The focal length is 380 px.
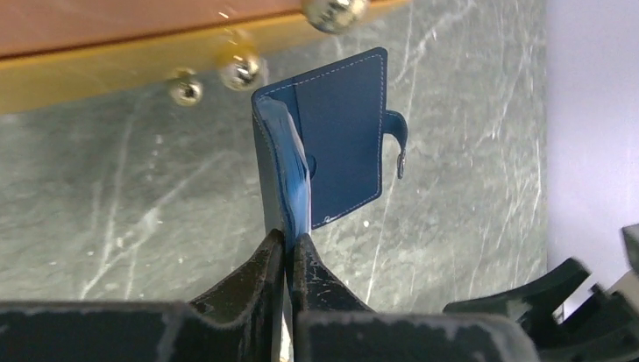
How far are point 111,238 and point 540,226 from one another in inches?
28.20

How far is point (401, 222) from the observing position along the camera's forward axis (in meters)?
0.466

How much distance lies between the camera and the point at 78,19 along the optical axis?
98 mm

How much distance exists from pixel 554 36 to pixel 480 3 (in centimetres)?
26.7

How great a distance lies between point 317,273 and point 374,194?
152 millimetres

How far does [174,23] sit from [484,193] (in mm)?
555

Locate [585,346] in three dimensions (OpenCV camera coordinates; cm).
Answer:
(18.5, 11.5, 26.3)

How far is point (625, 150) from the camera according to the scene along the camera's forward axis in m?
0.677

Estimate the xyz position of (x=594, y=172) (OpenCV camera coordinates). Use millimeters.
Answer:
(514, -16, 717)

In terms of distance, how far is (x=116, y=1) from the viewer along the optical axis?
10.2 cm

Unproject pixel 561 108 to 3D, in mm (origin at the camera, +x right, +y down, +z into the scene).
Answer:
(472, -142, 752)

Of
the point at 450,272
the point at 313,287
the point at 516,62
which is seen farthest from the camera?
the point at 516,62

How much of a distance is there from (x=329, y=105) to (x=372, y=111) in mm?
29

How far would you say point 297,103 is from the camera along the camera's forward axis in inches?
7.42

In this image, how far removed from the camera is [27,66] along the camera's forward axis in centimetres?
10.5

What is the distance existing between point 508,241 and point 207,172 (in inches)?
20.96

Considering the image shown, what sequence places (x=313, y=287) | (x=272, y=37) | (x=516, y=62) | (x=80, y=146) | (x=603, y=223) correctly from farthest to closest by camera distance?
(x=603, y=223) > (x=516, y=62) > (x=80, y=146) > (x=272, y=37) > (x=313, y=287)

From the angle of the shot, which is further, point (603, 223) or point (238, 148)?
point (603, 223)

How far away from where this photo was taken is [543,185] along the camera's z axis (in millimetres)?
714

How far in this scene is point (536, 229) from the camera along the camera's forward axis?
701mm

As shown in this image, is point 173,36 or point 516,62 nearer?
point 173,36

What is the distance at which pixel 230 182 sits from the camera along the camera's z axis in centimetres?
32.8

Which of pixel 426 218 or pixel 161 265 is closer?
pixel 161 265
